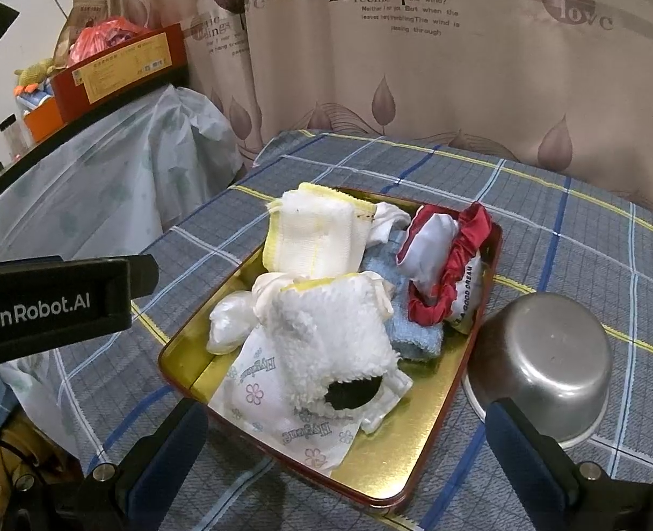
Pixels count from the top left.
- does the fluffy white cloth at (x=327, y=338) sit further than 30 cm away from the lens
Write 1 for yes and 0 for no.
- 0
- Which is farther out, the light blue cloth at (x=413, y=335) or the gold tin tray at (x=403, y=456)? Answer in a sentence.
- Of the two, the light blue cloth at (x=413, y=335) and the gold tin tray at (x=403, y=456), the farther is the light blue cloth.
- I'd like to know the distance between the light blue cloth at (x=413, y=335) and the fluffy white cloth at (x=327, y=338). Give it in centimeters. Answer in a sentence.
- The estimated distance from the fluffy white cloth at (x=327, y=338) to the light blue cloth at (x=413, y=335) is 7.4 cm.
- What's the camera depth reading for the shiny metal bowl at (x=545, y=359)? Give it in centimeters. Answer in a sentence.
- From the viewpoint of this photo, the shiny metal bowl at (x=545, y=359) is 16.4 cm away.
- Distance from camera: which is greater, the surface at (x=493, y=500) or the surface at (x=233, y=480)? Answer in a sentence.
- Ranking the surface at (x=493, y=500) and the surface at (x=233, y=480) by depth, the farther comes out as the surface at (x=233, y=480).
